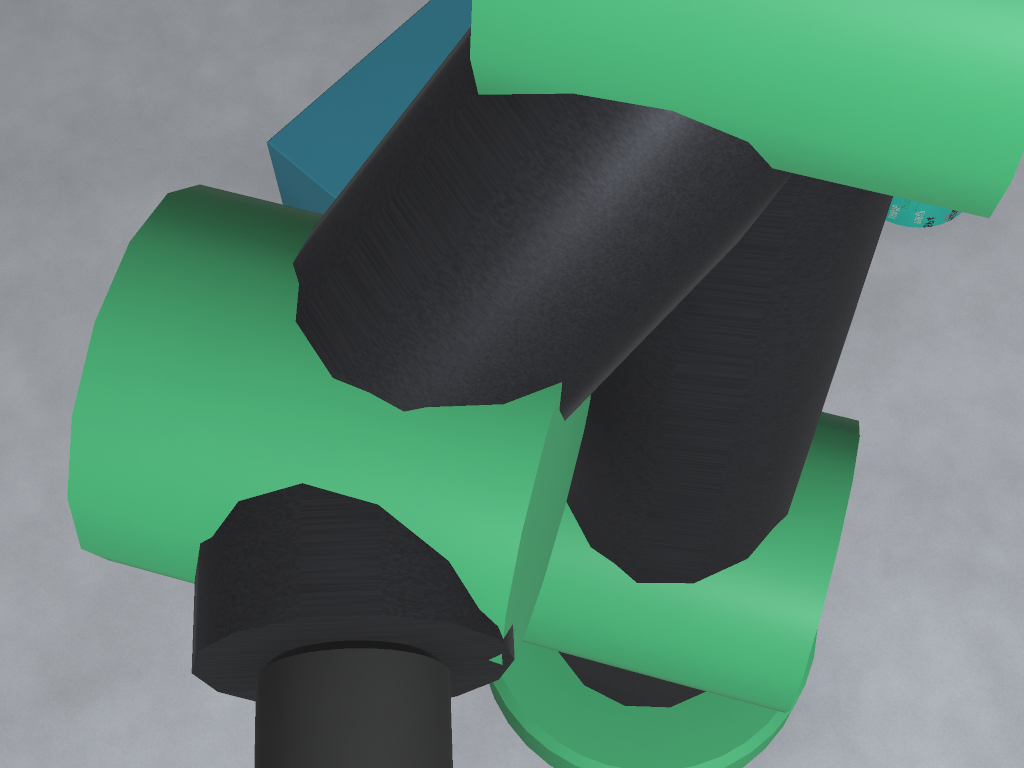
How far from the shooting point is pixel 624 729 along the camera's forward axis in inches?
28.10

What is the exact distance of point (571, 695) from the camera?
0.72m

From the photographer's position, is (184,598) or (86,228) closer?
(184,598)

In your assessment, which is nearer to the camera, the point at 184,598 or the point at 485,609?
the point at 485,609

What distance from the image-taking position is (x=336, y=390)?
0.43m

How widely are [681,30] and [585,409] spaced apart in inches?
7.08

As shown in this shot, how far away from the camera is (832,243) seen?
0.43 meters

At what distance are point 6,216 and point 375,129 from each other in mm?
197

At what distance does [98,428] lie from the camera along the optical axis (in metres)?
0.44

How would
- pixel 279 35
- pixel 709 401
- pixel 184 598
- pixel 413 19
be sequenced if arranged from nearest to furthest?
pixel 709 401 < pixel 184 598 < pixel 413 19 < pixel 279 35

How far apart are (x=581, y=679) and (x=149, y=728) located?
19.1cm

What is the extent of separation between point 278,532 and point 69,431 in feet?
1.34

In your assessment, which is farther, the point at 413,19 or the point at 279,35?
the point at 279,35

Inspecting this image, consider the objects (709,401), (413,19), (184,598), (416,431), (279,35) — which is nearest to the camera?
(416,431)

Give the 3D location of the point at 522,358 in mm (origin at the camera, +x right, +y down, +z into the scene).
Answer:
(3, -6, 420)

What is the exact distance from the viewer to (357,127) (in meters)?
0.81

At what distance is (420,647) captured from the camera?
0.44 metres

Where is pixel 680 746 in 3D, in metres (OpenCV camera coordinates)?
(0.069, 0.148, 0.710)

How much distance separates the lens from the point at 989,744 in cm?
74.4

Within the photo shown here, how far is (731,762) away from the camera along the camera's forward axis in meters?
0.71

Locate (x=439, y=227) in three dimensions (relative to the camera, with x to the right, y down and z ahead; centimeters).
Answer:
(-1.7, -3.7, 40.9)

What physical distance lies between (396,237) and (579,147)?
5.5 centimetres

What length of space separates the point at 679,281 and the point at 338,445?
0.09 meters
